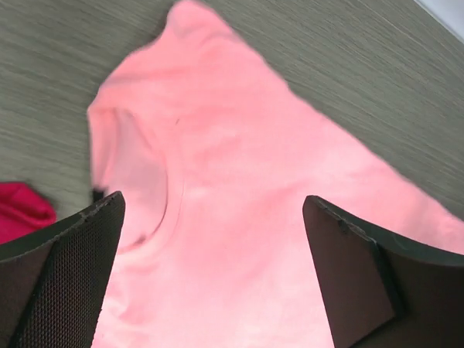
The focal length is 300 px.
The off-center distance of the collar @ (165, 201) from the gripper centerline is 5.3cm left.
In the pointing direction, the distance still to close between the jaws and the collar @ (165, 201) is 8.2cm.
